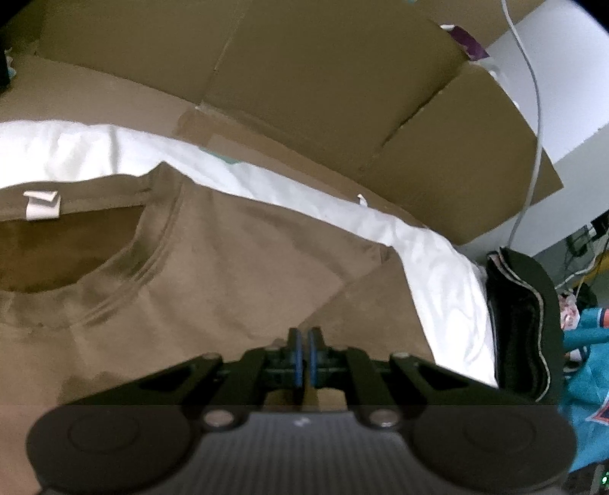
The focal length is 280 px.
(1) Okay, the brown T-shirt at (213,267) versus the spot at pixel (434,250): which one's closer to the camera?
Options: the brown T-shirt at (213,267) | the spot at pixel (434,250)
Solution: the brown T-shirt at (213,267)
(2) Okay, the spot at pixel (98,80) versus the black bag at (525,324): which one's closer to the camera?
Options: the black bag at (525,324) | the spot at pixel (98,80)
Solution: the spot at pixel (98,80)
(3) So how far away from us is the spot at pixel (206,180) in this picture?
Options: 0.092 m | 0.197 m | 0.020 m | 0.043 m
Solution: 0.197 m
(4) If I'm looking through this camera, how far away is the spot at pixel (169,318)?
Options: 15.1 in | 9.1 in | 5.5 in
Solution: 5.5 in
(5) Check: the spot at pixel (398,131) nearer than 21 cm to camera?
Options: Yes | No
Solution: No
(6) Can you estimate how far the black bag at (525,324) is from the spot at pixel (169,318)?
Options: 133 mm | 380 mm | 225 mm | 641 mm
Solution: 380 mm
